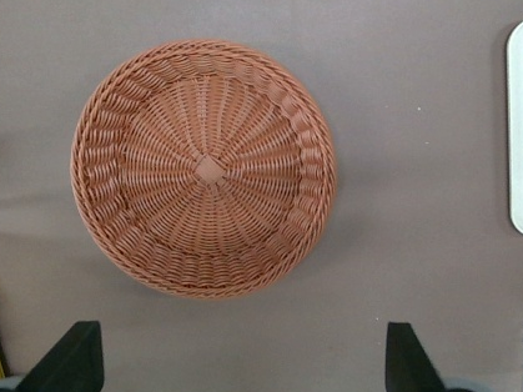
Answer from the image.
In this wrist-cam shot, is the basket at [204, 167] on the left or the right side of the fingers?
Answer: Left
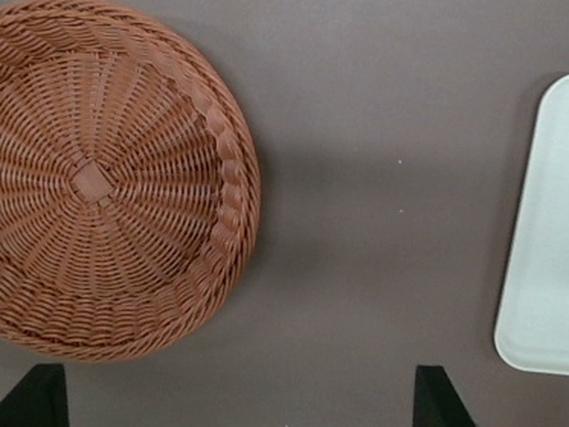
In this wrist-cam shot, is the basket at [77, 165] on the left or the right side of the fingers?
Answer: Left
